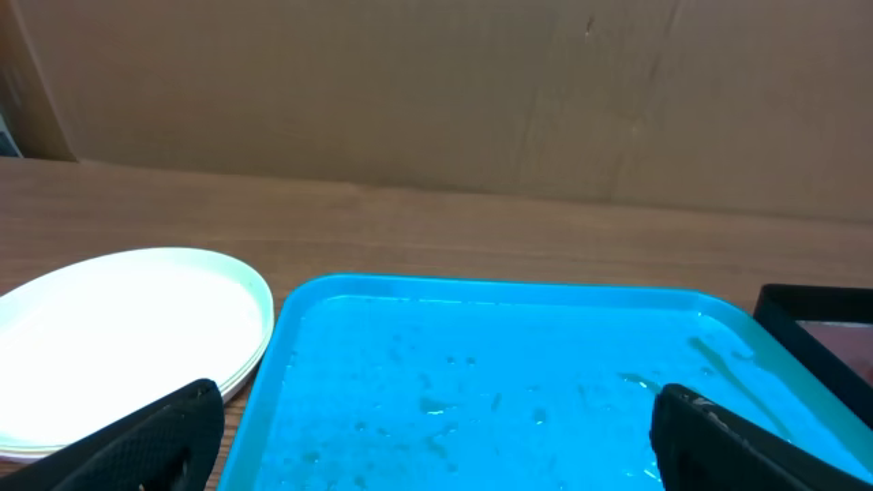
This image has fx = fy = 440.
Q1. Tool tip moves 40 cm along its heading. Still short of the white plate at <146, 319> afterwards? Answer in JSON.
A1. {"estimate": false}

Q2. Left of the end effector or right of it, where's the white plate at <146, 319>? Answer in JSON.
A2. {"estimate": "left"}

